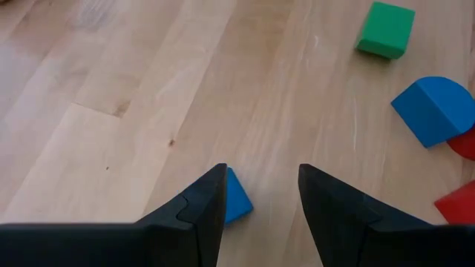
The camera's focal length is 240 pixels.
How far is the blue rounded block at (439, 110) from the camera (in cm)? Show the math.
Actual span: about 3.8 cm
Opposite edges: (416, 80), (458, 134)
Span in the image = sqrt((458 - 416)^2 + (134 - 80)^2) = 68 px
Depth = focal length * actual span / span in the image = 240 * 3.8 / 68 = 13.4 cm
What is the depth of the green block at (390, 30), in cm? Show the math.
Actual span: about 3.0 cm
Opposite edges: (365, 23), (409, 36)
Span in the image = sqrt((409 - 365)^2 + (36 - 23)^2) = 46 px
Depth = focal length * actual span / span in the image = 240 * 3.0 / 46 = 15.7 cm
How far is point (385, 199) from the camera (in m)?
0.150
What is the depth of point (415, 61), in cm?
18.0
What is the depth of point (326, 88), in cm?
17.7
